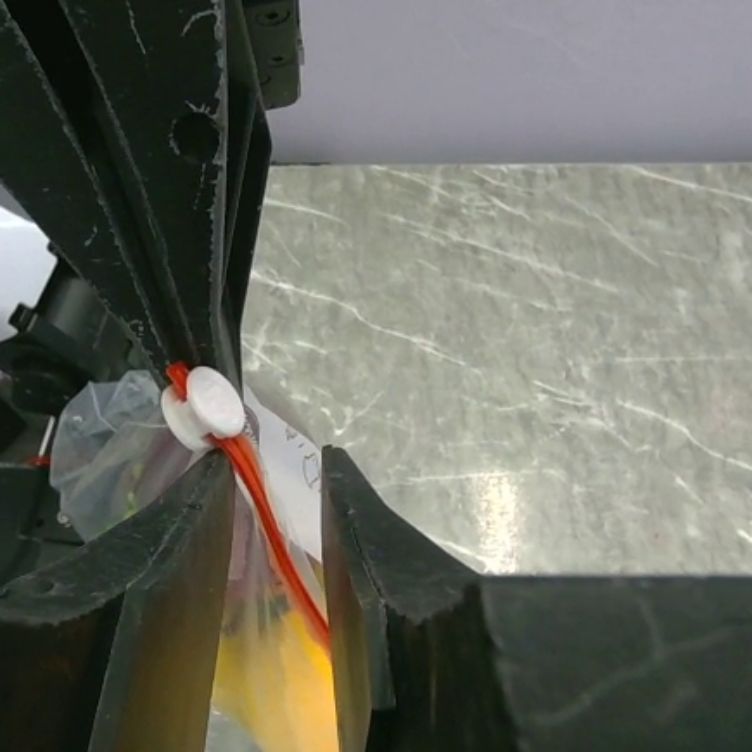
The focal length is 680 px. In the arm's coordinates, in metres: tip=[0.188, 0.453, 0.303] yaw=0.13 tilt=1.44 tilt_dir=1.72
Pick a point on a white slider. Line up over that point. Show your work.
White slider: at (201, 408)
Spot straight below the gripper: (285, 488)
Offset right in the image ~ -0.013 m
Offset up in the image ~ 0.003 m
Image right, in the arm's axes = (cos(yaw), sin(yaw)) = (cos(0.13), sin(0.13)) = (0.992, 0.130)
Image up, in the arm's axes = (-sin(yaw), cos(yaw)) = (-0.130, 0.992)
Move = offset right * image right + offset up * image up = -0.013 * (0.992, 0.130) + 0.003 * (-0.130, 0.992) = (-0.013, 0.001) m
Goal = tip + move = (0.188, 0.453) + (-0.013, 0.001) = (0.175, 0.454) m
Length of the move = sqrt((-0.013)**2 + 0.001**2) = 0.013 m
Already lined up (within 0.02 m)? 0.013 < 0.02, so yes
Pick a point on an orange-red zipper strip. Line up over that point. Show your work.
Orange-red zipper strip: at (280, 550)
Spot straight below the gripper: (285, 488)
Offset right in the image ~ -0.003 m
Offset up in the image ~ -0.013 m
Image right, in the arm's axes = (cos(yaw), sin(yaw)) = (cos(0.13), sin(0.13)) = (0.992, 0.130)
Image up, in the arm's axes = (-sin(yaw), cos(yaw)) = (-0.130, 0.992)
Move = offset right * image right + offset up * image up = -0.003 * (0.992, 0.130) + (-0.013) * (-0.130, 0.992) = (-0.001, -0.013) m
Goal = tip + move = (0.188, 0.453) + (-0.001, -0.013) = (0.187, 0.440) m
Length of the move = sqrt((-0.001)**2 + (-0.013)**2) = 0.013 m
Already lined up (within 0.02 m)? 0.013 < 0.02, so yes
